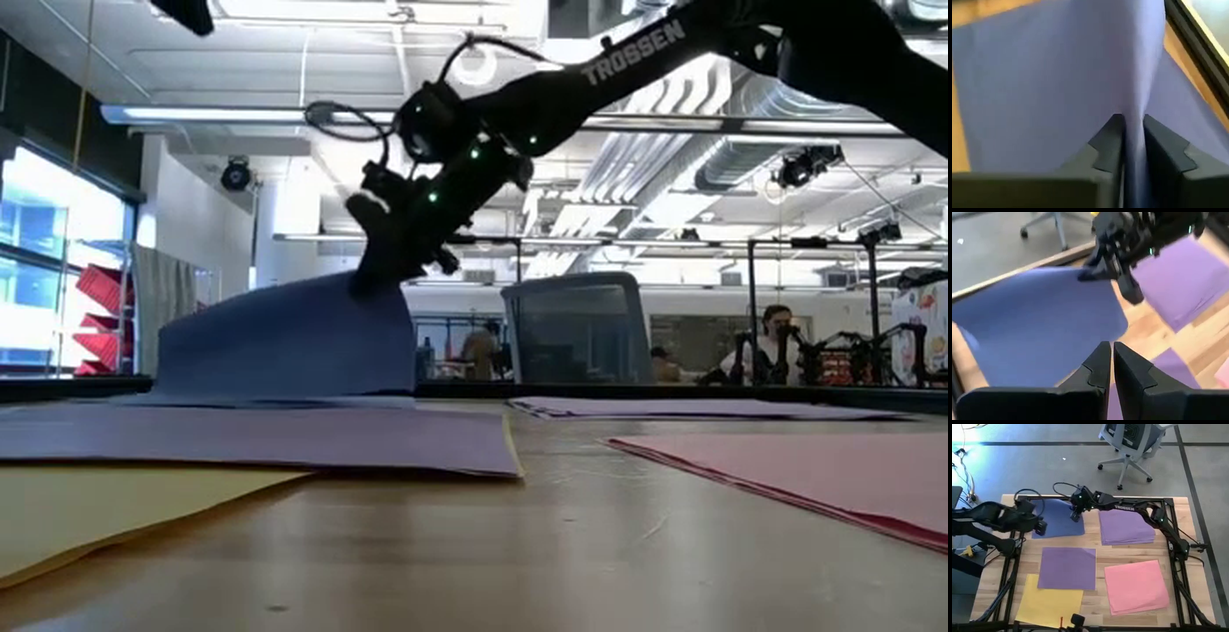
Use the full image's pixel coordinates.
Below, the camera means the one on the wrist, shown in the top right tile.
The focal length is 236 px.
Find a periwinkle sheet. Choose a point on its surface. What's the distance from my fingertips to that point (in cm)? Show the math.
Where the fingertips would meet: pixel (1133, 125), depth ≈ 10.9 cm
Periwinkle sheet: pixel (1060, 77), depth ≈ 24.9 cm
Forward = object depth - fingertip depth = 24.9 - 10.9 = 14.0 cm
Right of the fingertips ≈ -6.4 cm
Down from the fingertips ≈ -2.6 cm
Distance = √(forward² + right² + down²) = √(14.0² + (-6.4)² + (-2.6)²) = 15.6 cm
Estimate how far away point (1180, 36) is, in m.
0.286
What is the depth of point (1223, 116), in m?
0.235
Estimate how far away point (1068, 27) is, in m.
0.281
